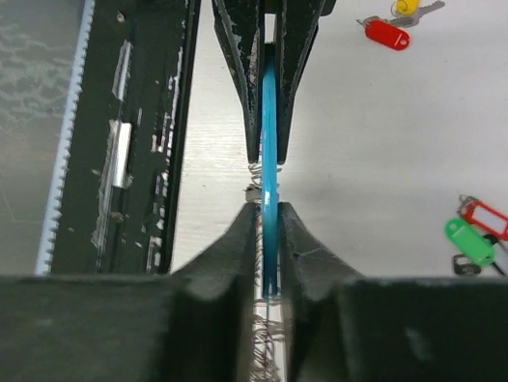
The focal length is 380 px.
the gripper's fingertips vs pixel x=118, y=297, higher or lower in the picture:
higher
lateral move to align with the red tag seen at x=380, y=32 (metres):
right 0.116
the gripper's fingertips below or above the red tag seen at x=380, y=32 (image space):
below
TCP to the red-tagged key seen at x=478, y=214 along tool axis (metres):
0.100
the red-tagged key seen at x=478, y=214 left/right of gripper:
right
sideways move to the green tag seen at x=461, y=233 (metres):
right 0.174
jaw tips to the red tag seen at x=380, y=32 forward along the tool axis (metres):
0.279
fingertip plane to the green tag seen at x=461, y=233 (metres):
0.087
